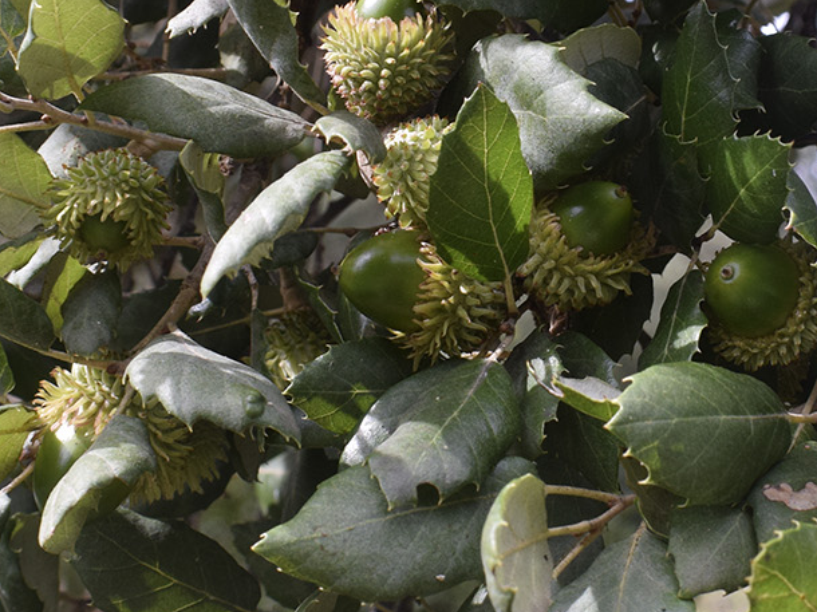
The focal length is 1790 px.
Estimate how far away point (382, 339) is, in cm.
27.6
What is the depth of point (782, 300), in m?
0.266
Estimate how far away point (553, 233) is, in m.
0.269
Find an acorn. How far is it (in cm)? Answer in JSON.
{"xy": [109, 209], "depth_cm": 28.8}
